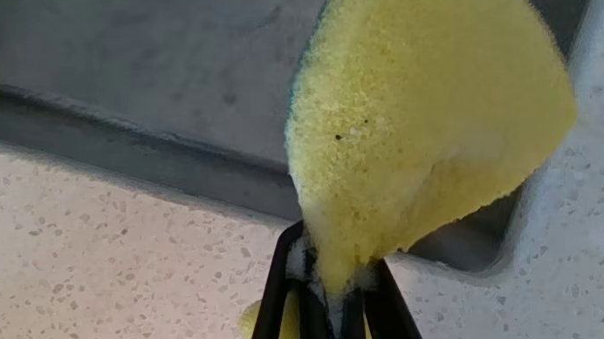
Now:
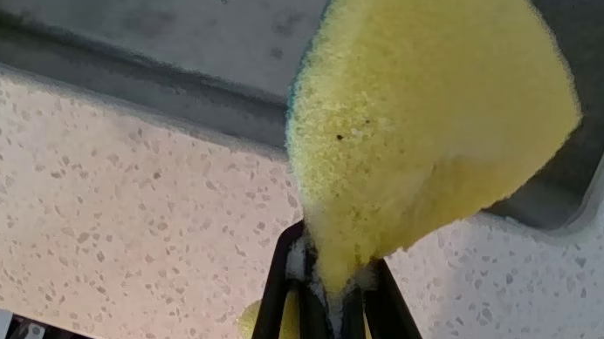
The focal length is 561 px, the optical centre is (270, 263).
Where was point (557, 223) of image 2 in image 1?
[480, 265]
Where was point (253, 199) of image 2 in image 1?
[210, 251]
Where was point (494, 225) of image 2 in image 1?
[423, 269]
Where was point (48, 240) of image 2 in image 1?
[26, 292]
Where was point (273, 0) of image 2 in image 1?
[235, 67]
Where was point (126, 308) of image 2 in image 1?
out of view
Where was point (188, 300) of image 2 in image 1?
out of view
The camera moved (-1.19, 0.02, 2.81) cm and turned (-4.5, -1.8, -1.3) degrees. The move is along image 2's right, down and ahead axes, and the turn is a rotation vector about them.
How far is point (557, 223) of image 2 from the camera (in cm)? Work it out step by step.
Match in image 1: (480, 265)
Lens distortion: small
Corrected for the turn = (480, 265) rotated by (4.5, 1.8, 1.3) degrees = (501, 226)
Disparity in x = 501 - 557 = -56 px
Pixels from centre = 501 - 270 = 231 px
Depth = (focal length * move right - pixels from centre * move ahead) / disparity = (561 * (-1.19) - 231 * 2.81) / (-56) = (-667.59 - 649.11) / (-56) = -1316.7 / (-56) = 23.5 cm
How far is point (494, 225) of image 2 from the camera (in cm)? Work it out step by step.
Match in image 1: (423, 269)
Lens distortion: small
Corrected for the turn = (423, 269) rotated by (4.5, 1.8, 1.3) degrees = (443, 228)
Disparity in x = 443 - 494 = -51 px
Pixels from centre = 443 - 270 = 173 px
Depth = (focal length * move right - pixels from centre * move ahead) / disparity = (561 * (-1.19) - 173 * 2.81) / (-51) = (-667.59 - 486.13) / (-51) = -1153.72 / (-51) = 22.6 cm
